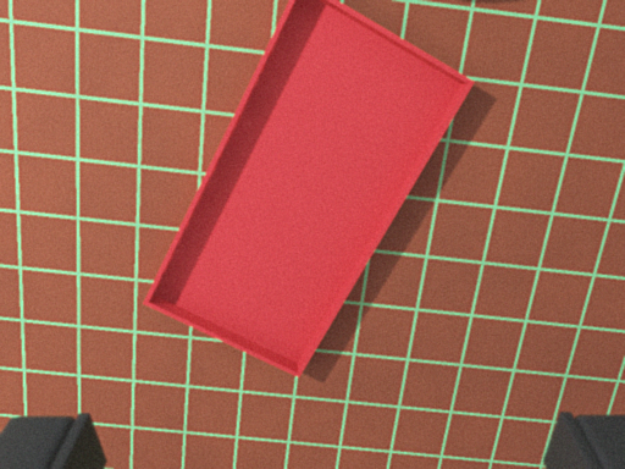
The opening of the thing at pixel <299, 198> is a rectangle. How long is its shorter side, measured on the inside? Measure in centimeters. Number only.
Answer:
7.2
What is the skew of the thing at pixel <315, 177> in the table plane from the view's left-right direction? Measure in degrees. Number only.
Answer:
62
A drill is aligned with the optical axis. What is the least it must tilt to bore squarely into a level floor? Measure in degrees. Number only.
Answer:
15
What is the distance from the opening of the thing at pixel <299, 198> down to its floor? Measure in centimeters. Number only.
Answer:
0.9
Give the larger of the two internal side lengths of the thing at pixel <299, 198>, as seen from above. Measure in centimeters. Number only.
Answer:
14.1
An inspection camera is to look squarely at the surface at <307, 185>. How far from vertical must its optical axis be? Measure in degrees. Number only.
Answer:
0
